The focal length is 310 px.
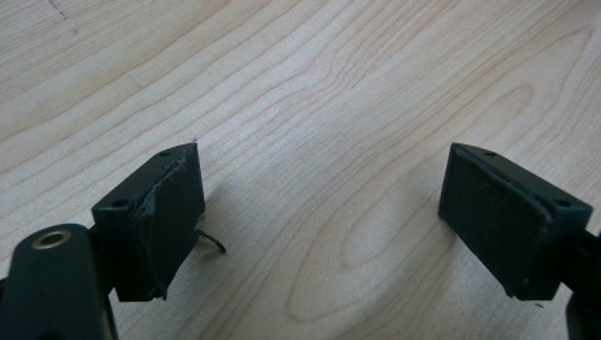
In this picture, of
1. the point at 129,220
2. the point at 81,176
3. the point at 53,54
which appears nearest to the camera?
the point at 129,220

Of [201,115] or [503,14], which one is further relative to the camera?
[503,14]

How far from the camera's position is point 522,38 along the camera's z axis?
0.436 feet

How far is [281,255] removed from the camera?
9.4 cm

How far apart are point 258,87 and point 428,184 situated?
0.073 m

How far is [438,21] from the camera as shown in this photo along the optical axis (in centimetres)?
13.7

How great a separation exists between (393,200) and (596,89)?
0.098m

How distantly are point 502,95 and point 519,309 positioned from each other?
0.078 meters

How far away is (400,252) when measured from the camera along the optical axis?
9.5 centimetres

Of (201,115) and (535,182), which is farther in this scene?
(201,115)

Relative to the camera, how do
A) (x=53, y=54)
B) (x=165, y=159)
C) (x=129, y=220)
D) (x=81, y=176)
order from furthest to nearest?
(x=53, y=54) → (x=81, y=176) → (x=165, y=159) → (x=129, y=220)

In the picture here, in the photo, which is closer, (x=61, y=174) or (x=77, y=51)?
(x=61, y=174)

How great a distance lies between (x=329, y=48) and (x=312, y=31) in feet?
0.040

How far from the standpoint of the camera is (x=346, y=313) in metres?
0.088

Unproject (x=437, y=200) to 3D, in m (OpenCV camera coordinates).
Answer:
(0.045, 0.010, 0.102)

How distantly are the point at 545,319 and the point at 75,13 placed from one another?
21.1 centimetres

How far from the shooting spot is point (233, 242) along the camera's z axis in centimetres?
9.6

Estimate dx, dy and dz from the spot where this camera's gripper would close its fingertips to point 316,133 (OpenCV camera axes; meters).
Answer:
(-0.004, -0.015, 0.001)

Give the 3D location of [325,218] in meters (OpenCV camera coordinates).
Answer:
(0.008, 0.016, 0.099)

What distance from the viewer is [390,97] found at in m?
0.119

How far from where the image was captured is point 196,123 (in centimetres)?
11.4

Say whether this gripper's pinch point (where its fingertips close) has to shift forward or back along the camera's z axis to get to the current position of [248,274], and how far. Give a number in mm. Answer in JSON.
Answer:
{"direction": "back", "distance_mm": 20}

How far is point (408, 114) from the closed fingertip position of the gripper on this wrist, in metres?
0.039

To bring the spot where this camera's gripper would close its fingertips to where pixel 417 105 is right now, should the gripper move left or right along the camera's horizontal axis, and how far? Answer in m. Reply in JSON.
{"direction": "right", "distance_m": 0.035}

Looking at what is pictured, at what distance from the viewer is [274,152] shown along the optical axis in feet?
0.358

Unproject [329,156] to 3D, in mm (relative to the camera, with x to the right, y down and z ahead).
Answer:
(10, -5, 108)
